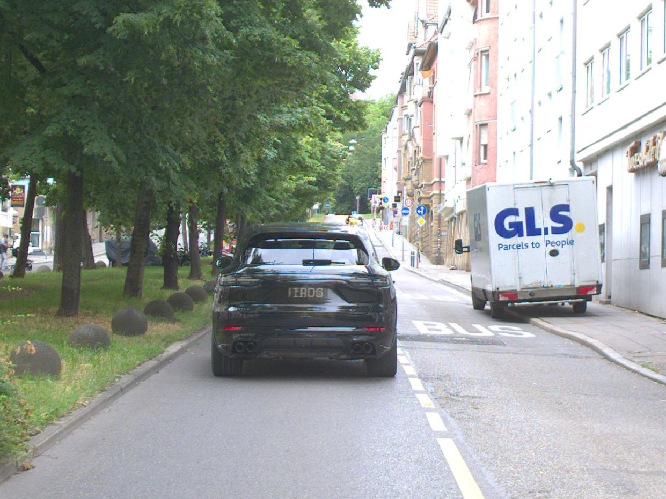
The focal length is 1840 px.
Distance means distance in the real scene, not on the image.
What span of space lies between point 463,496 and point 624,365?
50.0 ft

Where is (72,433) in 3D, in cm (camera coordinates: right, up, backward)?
(-191, -135, -1352)

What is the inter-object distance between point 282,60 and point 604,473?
15.1 m

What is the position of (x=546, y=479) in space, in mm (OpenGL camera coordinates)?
(1383, -1478, -11874)

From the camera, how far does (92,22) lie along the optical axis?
24.1 m

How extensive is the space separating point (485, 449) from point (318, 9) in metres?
15.3

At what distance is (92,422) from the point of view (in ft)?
47.0

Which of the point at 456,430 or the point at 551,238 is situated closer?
the point at 456,430

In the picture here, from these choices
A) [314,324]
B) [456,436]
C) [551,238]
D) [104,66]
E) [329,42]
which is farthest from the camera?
[551,238]

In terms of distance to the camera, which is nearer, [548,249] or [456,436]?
[456,436]

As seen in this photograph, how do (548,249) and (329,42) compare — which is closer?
(329,42)

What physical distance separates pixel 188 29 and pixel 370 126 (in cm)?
3334

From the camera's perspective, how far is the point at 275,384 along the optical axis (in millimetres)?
20130

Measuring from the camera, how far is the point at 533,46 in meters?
67.3

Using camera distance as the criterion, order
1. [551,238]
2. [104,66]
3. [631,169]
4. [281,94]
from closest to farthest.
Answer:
[104,66], [281,94], [551,238], [631,169]

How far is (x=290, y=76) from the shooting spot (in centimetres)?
2726

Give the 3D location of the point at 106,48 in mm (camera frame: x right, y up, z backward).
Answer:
(-3065, 2705, -24958)

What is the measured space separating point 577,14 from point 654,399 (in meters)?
35.8

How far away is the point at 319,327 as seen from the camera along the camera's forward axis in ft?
60.1

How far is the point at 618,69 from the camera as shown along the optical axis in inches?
1726

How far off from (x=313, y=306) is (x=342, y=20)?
433 inches

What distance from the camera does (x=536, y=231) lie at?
36.4 meters

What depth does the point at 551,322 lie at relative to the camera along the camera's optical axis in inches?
1528
